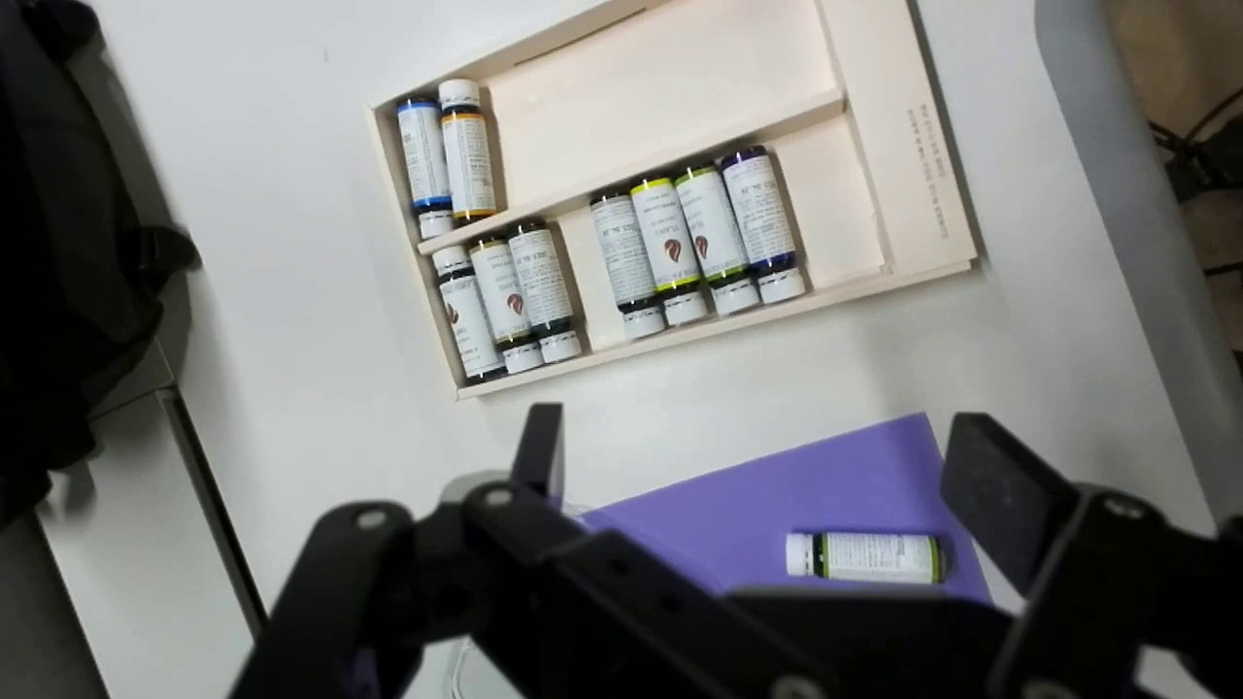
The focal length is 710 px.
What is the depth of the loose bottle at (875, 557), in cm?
35.3
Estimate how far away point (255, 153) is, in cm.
47.1
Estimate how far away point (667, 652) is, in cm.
7.6
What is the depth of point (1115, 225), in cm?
34.4
